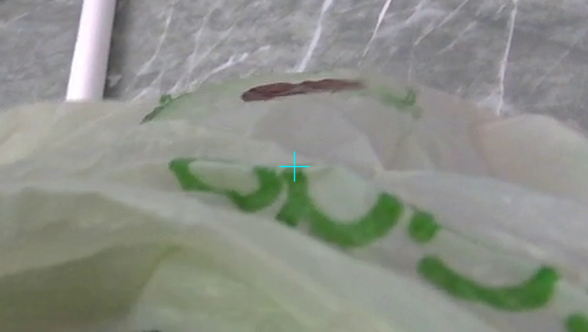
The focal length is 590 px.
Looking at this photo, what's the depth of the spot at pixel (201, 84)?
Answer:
0.38 meters.
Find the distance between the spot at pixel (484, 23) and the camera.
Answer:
0.33 meters.
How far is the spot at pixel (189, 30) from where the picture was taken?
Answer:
0.42 meters.
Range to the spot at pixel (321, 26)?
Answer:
0.37 meters.
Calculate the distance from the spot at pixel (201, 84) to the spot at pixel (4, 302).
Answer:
0.31 meters.
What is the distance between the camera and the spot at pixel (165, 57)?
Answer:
0.41 meters.
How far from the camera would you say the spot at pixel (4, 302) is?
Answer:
0.09 meters.
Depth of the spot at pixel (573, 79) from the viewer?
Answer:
0.30 meters.
